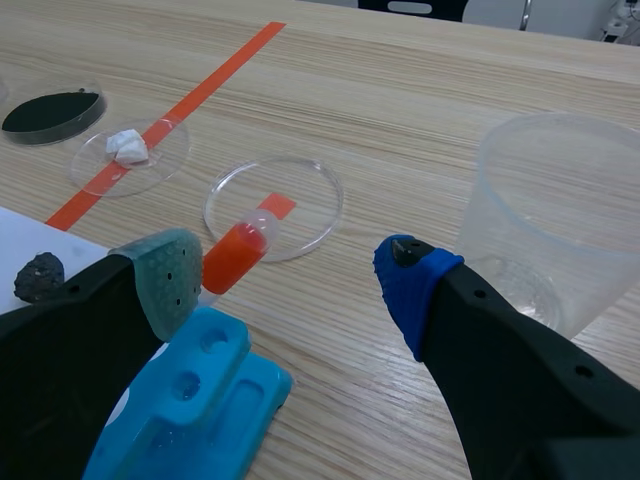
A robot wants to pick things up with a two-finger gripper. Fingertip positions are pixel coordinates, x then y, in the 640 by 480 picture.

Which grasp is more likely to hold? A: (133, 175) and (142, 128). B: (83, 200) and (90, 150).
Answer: A

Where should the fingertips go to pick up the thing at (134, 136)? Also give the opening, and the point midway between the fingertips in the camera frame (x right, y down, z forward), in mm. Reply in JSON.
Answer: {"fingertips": [[98, 165], [158, 140]], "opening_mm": 47, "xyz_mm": [-151, -66, 298]}

